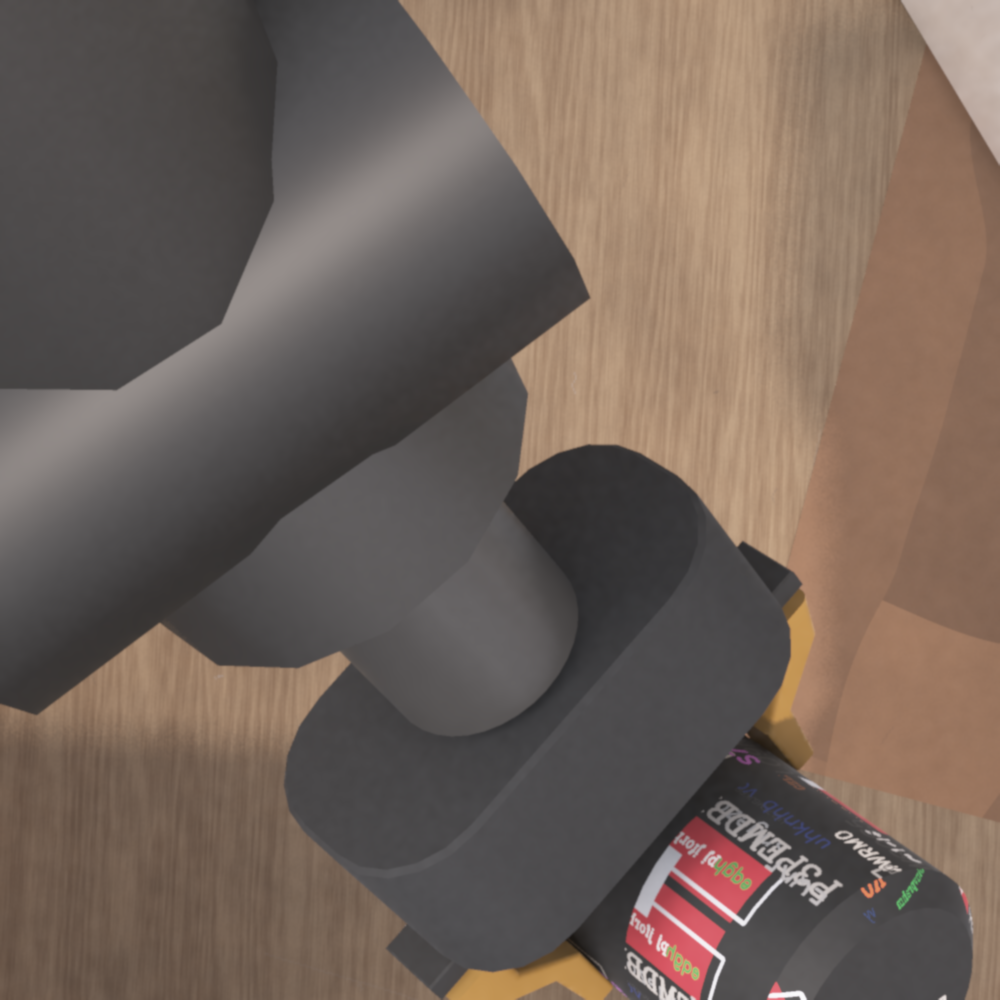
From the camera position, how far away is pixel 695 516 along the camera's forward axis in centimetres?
52.2

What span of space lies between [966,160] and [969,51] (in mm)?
54

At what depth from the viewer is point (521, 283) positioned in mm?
409

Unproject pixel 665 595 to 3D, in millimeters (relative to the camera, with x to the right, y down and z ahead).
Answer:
(33, 19, 514)

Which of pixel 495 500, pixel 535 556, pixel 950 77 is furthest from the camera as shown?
pixel 950 77

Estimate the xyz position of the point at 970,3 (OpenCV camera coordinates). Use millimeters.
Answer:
(138, -146, 756)

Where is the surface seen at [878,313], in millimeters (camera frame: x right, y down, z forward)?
(123, -60, 834)

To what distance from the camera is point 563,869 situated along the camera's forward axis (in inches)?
20.64

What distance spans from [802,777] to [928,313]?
29.0cm

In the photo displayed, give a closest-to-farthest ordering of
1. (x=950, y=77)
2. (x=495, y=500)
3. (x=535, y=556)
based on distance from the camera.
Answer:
1. (x=495, y=500)
2. (x=535, y=556)
3. (x=950, y=77)

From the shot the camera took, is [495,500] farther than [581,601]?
No

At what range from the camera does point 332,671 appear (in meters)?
0.835

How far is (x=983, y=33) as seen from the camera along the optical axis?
76.1 centimetres

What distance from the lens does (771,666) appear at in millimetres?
541

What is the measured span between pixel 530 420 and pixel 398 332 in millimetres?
432

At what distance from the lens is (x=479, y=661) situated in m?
0.497

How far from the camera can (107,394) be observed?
1.275 ft

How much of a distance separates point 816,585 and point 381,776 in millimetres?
337

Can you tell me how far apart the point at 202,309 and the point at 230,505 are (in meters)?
0.040

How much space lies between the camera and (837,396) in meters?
0.834

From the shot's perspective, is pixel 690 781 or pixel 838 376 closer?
pixel 690 781

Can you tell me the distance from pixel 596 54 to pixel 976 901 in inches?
11.87
